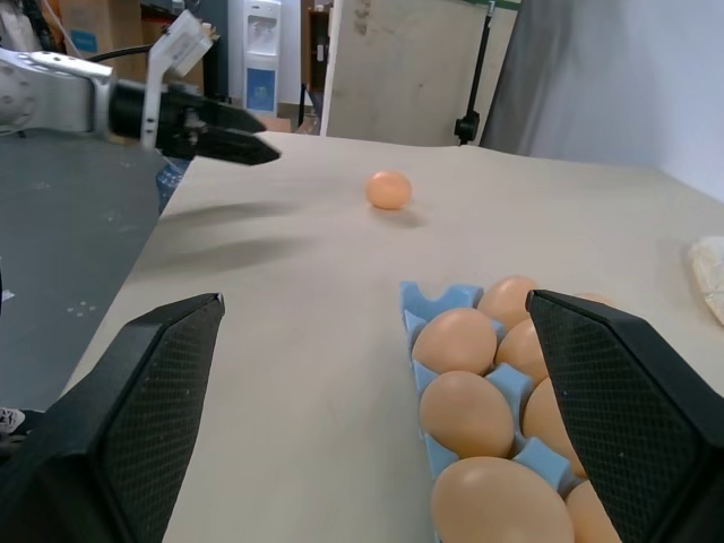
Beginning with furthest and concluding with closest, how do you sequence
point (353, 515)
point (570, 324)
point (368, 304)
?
point (368, 304), point (353, 515), point (570, 324)

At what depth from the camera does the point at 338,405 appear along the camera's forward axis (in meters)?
0.253

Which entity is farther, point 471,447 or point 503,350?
point 503,350

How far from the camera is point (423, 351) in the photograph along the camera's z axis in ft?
0.866

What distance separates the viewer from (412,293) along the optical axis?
0.316 meters

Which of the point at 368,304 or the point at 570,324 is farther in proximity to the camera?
the point at 368,304

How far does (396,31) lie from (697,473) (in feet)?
3.904

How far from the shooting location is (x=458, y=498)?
171 millimetres

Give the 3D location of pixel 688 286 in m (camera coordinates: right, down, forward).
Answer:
(0.336, 0.018, 0.445)

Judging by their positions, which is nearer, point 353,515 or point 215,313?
point 215,313

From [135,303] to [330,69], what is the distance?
942 mm

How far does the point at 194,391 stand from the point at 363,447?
16.6 centimetres

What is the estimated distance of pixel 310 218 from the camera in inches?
18.03

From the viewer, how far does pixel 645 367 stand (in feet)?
0.216

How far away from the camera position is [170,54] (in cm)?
34.2

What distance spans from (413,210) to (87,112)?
32.6cm

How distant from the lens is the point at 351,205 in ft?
1.642

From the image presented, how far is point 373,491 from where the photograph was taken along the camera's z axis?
210 millimetres

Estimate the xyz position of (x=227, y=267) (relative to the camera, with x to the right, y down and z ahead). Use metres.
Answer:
(-0.103, -0.001, 0.363)

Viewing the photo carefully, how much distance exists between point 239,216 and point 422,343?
0.252m

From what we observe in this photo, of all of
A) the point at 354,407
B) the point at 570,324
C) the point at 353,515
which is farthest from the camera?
the point at 354,407

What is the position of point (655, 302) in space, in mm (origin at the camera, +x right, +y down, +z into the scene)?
(277, 31, 409)

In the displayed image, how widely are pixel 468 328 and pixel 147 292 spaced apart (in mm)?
225
